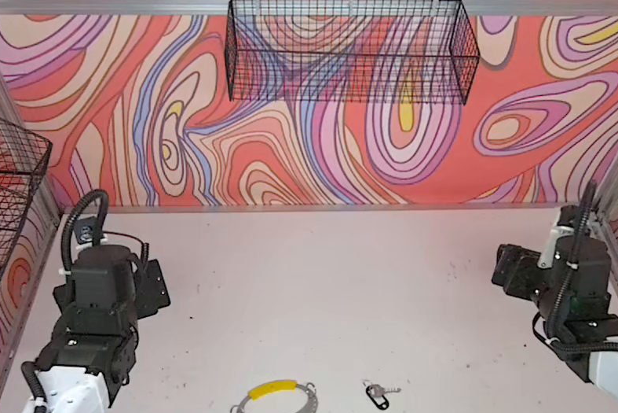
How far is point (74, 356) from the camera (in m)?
0.57
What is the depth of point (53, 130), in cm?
112.5
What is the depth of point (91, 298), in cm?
61.8
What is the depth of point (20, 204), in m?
0.81
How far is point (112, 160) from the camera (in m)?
1.19
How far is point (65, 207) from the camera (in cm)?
127.3
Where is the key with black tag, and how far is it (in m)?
(376, 391), 0.962 m
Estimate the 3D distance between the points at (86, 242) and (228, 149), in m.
0.52
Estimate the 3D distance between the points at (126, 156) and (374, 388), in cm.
68.1
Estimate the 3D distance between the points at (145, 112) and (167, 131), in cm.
5.6
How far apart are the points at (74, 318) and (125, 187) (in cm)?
66.8
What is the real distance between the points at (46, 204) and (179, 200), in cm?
27.8
